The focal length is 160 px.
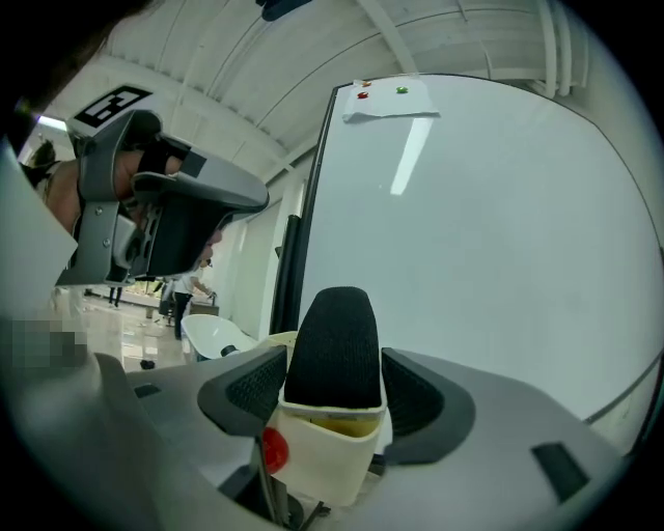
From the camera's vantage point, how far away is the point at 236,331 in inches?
66.96

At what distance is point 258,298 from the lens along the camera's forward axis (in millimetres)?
2208

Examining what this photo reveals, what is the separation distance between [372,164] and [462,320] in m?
0.242

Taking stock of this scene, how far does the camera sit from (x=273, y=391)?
0.282 feet

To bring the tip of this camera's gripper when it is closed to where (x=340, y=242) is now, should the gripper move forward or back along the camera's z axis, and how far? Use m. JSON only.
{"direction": "forward", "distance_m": 0.095}

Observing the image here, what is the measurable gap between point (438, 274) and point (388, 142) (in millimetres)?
229

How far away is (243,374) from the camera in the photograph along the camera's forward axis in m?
0.064

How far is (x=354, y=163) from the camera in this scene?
0.226 m

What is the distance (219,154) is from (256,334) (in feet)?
9.077

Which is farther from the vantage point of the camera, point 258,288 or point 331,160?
point 258,288

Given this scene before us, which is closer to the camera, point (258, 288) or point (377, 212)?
point (377, 212)

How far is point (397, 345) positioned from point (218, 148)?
2.885m

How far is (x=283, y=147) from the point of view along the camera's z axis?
5.717 feet

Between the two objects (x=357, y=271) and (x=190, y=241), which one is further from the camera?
(x=357, y=271)

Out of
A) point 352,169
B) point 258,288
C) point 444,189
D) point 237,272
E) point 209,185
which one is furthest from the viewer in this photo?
point 237,272

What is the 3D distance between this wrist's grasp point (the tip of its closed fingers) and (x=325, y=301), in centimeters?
3.1

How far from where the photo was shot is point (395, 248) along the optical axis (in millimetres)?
172

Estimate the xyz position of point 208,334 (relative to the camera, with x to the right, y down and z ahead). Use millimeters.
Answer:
(-1327, 698, 1342)

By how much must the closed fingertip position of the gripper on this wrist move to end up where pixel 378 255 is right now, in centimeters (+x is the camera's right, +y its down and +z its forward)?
(6.1, -6.9, 7.2)

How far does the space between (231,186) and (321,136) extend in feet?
0.976

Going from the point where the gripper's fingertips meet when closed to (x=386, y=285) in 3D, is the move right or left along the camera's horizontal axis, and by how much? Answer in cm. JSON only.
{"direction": "right", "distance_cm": 6.7}

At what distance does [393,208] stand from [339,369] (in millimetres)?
184

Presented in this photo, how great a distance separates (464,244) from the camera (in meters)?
0.143

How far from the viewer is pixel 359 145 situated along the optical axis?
233mm

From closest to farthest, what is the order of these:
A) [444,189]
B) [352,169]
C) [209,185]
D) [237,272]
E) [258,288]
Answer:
[209,185] → [444,189] → [352,169] → [258,288] → [237,272]

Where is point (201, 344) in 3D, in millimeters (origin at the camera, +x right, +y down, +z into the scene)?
(-1188, 689, 1097)

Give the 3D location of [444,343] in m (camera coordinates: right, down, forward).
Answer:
(0.119, 0.079, 0.135)
